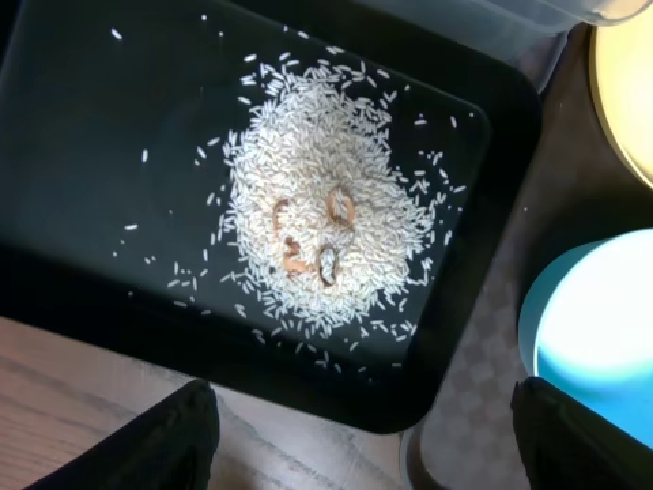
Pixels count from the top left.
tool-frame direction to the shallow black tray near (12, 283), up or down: down
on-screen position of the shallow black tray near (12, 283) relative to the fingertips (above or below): above
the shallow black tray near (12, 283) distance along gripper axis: 12.0cm
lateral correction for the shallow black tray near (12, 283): left
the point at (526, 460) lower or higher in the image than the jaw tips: lower
